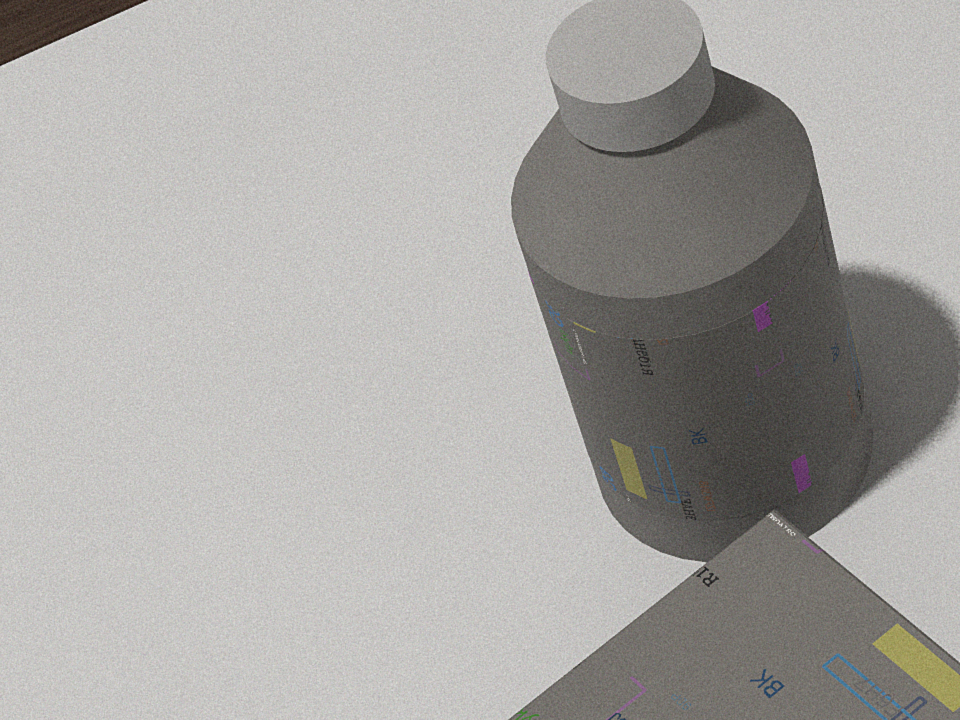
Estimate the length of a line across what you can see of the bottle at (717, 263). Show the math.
True span ≈ 5.9 cm
Endpoints: (540, 307), (831, 236)
Apparent span = √((831 − 540)² + (307 − 236)²) = 300 px
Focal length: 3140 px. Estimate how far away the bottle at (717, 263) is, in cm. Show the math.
Distance = focal length × true span ÷ apparent span = 3140 × 5.9 ÷ 300 = 61.8 cm
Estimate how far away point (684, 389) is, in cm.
61.7
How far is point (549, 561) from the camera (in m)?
0.670
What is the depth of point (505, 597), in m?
0.667
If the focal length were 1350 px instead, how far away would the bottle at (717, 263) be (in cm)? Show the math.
Distance = focal length × true span ÷ apparent span = 1350 × 5.9 ÷ 300 = 26.6 cm
